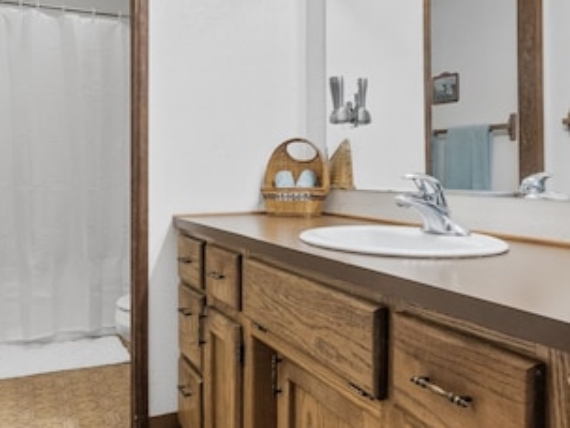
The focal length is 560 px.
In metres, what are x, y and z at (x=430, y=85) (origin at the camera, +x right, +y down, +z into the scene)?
(0.44, -0.39, 1.68)

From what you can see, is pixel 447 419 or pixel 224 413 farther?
pixel 224 413

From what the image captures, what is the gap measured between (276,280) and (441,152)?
2.26 ft

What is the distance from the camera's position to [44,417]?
224cm

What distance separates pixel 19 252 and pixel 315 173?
74.6 inches

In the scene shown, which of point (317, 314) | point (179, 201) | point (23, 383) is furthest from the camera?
point (23, 383)

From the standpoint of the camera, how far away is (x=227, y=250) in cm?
156

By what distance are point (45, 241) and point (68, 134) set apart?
62 centimetres

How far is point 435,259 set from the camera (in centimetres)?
104

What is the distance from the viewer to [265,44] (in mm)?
2200

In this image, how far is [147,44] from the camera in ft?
6.48

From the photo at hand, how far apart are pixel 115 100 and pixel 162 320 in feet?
5.53

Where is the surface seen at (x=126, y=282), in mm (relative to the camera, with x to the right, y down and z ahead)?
(-949, 399, 3369)

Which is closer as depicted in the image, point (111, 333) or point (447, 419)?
point (447, 419)

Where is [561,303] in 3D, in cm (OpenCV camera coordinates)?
(34, 11, 70)

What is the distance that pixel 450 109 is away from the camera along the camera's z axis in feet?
5.28

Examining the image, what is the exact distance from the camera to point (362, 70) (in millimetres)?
1978

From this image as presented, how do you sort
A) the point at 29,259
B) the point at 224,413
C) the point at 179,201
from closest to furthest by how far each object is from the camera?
1. the point at 224,413
2. the point at 179,201
3. the point at 29,259

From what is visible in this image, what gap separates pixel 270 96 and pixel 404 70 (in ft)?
2.02

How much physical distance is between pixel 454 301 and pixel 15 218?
2.92 m

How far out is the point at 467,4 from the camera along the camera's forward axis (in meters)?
1.52

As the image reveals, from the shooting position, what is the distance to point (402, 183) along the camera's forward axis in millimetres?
1838

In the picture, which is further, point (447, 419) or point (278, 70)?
point (278, 70)
